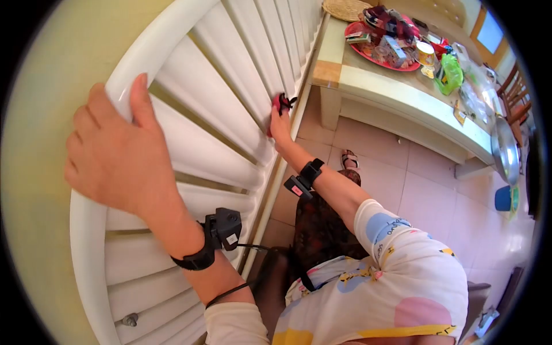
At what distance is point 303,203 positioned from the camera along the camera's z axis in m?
0.55

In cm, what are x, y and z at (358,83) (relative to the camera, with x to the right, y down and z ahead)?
(30.4, -31.2, 49.5)

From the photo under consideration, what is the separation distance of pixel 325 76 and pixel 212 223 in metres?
0.58

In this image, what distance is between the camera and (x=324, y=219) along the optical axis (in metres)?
0.52

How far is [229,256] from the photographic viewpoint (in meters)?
0.52

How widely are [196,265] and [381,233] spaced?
259 millimetres

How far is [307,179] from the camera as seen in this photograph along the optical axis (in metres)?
0.38

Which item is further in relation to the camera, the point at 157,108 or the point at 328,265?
the point at 328,265

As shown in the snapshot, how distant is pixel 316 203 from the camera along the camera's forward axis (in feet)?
1.75

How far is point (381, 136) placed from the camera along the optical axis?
2.960 ft

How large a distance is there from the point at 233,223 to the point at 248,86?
25.7 centimetres

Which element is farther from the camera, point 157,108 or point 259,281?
point 259,281

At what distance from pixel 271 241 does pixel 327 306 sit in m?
0.76

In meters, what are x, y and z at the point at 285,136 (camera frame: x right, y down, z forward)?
(0.034, -0.086, 0.395)

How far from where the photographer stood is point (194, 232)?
16.4 cm

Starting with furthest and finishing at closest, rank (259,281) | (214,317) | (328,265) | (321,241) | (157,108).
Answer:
1. (259,281)
2. (321,241)
3. (328,265)
4. (214,317)
5. (157,108)

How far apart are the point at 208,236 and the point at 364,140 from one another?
102.4 centimetres

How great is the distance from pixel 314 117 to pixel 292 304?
98.1 cm

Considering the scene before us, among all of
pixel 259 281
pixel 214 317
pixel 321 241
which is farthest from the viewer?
pixel 259 281

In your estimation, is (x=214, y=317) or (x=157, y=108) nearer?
(x=157, y=108)

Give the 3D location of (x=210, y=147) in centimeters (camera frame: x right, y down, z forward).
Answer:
(-9.6, -4.3, 27.1)

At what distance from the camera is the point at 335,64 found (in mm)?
530

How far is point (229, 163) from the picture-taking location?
0.34 m
